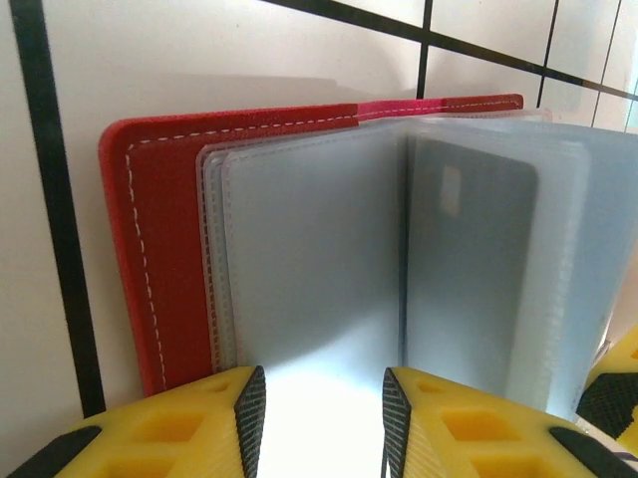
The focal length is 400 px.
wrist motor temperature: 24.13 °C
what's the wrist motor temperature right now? the wrist motor is at 24.13 °C.
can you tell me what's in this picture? a red stitched card holder lies open with its frosted plastic sleeves showing, on a white surface with black grid lines, with yellow and black gripper fingers in front of it.
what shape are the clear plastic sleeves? rectangular with rounded corners
Camera-to-spot at 469,269 range, in meters? Format: JSON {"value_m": 0.102}
Of the point at 343,445 and the point at 44,127, which one is farther from the camera? Format: JSON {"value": "point at 343,445"}
Distance between the point at 44,127 and the spot at 469,269 please
(in meters) Format: JSON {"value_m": 0.095}
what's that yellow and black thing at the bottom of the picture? the gripper's fingers
Find the depth of the frosted pocket leaves at 309,259. (in meters) Format: JSON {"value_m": 0.096}
